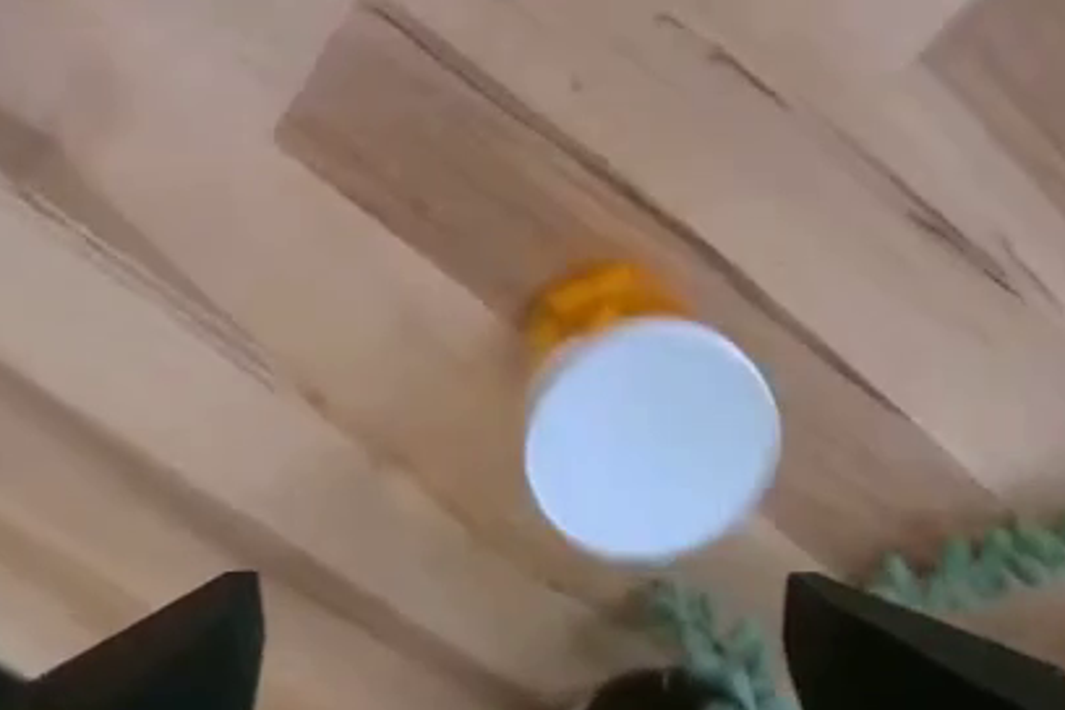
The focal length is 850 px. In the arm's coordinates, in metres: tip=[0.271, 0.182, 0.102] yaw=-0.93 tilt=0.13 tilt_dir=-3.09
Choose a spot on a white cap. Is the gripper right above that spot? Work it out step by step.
White cap: at (648, 424)
Where the gripper would land: (537, 448)
Gap right in the image ~ 0.020 m
Gap up in the image ~ 0.005 m
Image right, in the arm's axes = (cos(yaw), sin(yaw)) = (cos(-0.93), sin(-0.93)) = (0.598, -0.802)
Image up, in the arm's axes = (-sin(yaw), cos(yaw)) = (0.802, 0.598)
Move = gap right * image right + gap up * image up = 0.020 * (0.598, -0.802) + 0.005 * (0.802, 0.598) = (0.016, -0.013) m
New position = tip + move = (0.271, 0.182) + (0.016, -0.013) = (0.287, 0.169) m
Distance to move = sqrt(0.016**2 + (-0.013)**2) = 0.021 m
Lined up (within 0.02 m)? 0.021 >= 0.02, so no
